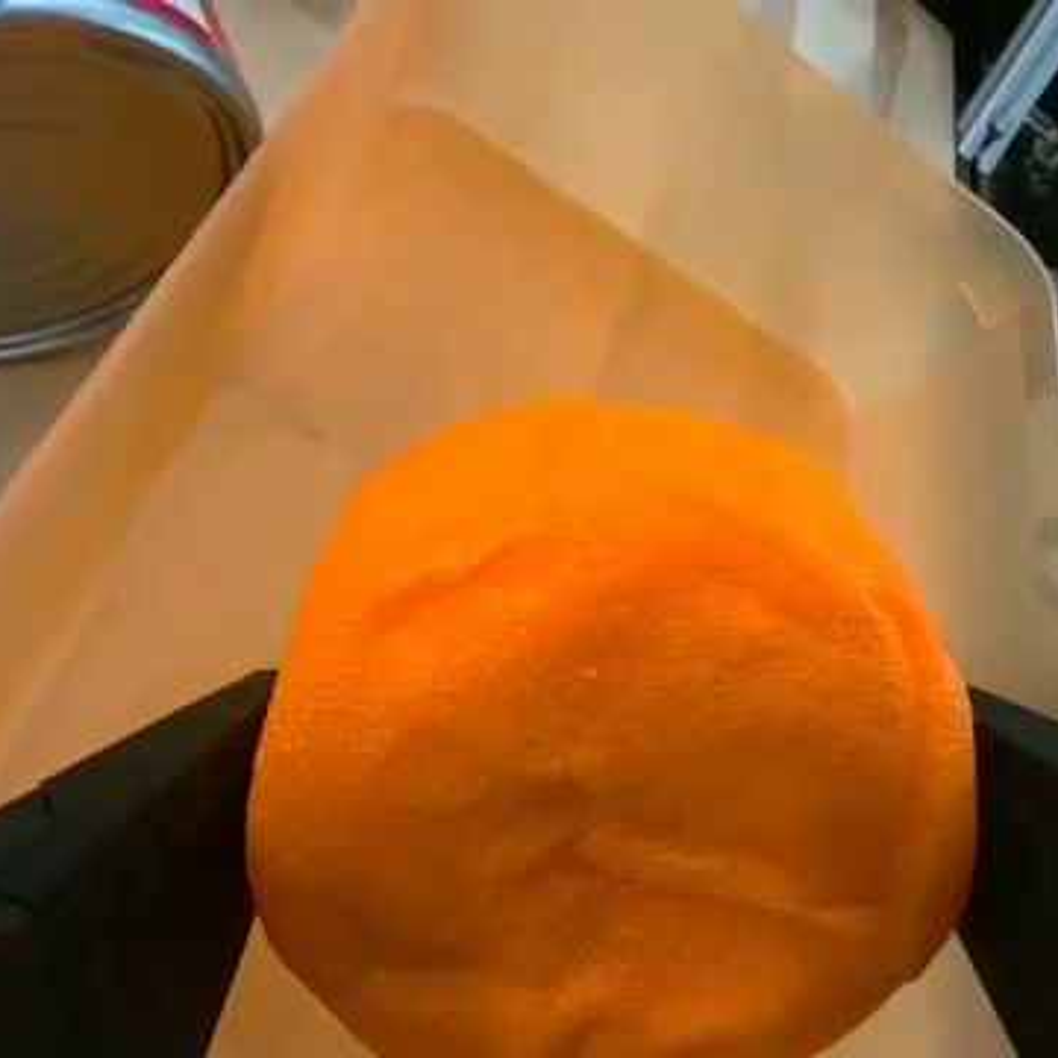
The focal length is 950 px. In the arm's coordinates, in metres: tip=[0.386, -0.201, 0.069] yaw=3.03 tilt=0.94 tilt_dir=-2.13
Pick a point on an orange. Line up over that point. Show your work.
Orange: pixel (606, 739)
Where the gripper would land: (598, 703)
Error right in the picture ~ -0.017 m
Error up in the picture ~ -0.012 m
Picture right, in the arm's axes = (cos(yaw), sin(yaw)) = (cos(3.03), sin(3.03)) = (-0.994, 0.111)
Picture up, in the arm's axes = (-sin(yaw), cos(yaw)) = (-0.111, -0.994)
Move = error right * picture right + error up * picture up = -0.017 * (-0.994, 0.111) + (-0.012) * (-0.111, -0.994) = (0.018, 0.010) m
New position = tip + move = (0.386, -0.201) + (0.018, 0.010) = (0.404, -0.191) m
Distance to move = sqrt(0.018**2 + 0.010**2) = 0.021 m
Lined up before the move (within 0.02 m)? 0.021 >= 0.02, so no
